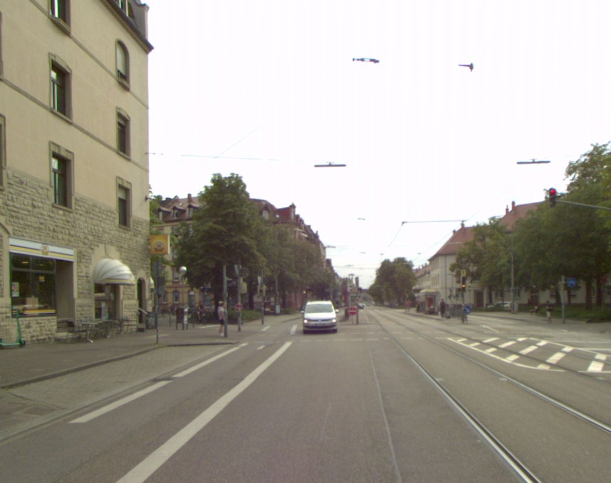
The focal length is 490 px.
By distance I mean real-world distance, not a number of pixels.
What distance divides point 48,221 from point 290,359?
34.2 ft

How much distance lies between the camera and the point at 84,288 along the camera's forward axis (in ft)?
66.4

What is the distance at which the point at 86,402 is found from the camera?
9.06 metres

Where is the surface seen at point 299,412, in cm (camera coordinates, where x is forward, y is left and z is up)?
(739, 8, -270)

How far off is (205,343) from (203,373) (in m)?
7.57

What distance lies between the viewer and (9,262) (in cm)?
1618

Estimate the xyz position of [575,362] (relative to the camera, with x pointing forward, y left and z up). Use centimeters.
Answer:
(1181, -688, -308)

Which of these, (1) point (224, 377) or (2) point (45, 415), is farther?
(1) point (224, 377)

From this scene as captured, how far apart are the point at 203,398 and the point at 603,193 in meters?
37.3

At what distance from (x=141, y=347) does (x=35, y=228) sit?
5.43 metres

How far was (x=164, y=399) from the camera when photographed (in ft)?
30.1

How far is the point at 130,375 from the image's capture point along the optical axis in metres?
12.2

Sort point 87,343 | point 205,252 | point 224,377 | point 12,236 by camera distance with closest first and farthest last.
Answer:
point 224,377, point 12,236, point 87,343, point 205,252

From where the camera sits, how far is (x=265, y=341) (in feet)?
72.5

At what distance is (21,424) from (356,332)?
19.7m

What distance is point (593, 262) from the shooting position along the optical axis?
36.1 metres

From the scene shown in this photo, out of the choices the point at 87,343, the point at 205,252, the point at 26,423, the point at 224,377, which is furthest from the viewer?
the point at 205,252

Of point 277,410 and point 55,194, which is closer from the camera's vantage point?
point 277,410

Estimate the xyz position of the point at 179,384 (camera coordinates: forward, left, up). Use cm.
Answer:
(1096, 287, -329)

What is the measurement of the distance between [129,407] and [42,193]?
12383 millimetres

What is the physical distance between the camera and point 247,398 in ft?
28.8

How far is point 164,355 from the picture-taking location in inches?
636

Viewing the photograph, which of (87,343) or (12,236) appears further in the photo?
(87,343)
